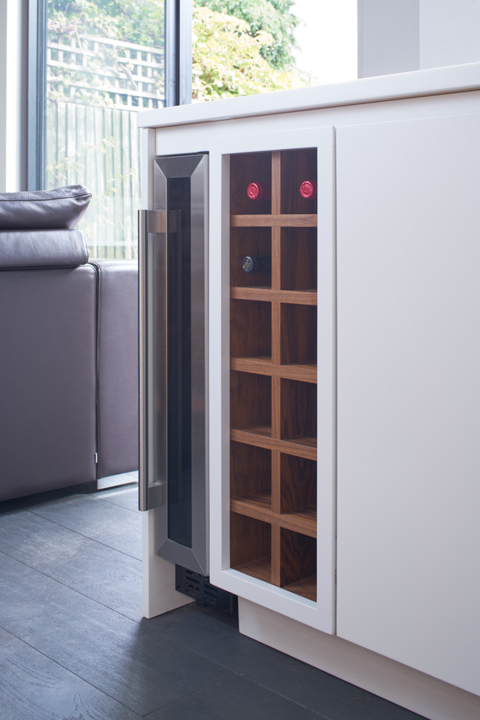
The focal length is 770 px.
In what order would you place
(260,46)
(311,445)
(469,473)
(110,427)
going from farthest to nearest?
(260,46), (110,427), (311,445), (469,473)

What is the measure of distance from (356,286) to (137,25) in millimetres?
2935

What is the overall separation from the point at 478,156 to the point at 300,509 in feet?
2.25

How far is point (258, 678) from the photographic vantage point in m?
1.34

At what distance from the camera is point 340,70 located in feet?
30.5

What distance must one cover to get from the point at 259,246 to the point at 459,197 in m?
0.52

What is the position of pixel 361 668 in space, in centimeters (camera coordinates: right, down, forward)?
(20, 52, 130)

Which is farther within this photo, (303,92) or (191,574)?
(191,574)

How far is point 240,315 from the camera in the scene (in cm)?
143

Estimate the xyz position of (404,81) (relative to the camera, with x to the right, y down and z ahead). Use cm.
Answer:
(23, -39, 107)

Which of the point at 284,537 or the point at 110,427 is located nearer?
the point at 284,537

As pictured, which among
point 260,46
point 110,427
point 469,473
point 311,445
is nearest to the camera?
point 469,473

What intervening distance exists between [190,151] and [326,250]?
39 centimetres

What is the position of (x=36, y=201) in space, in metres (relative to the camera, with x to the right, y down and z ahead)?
(-0.59, -0.46, 2.25)

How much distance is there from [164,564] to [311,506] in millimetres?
381

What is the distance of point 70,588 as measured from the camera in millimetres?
1719

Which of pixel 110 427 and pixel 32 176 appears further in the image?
pixel 32 176

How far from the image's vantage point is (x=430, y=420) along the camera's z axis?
1.08 metres

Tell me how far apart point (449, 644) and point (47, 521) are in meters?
1.38

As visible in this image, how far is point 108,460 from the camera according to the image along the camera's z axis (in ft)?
7.99

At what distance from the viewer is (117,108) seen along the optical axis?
3785 millimetres

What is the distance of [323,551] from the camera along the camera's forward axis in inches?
48.8

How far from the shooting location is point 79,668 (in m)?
1.37
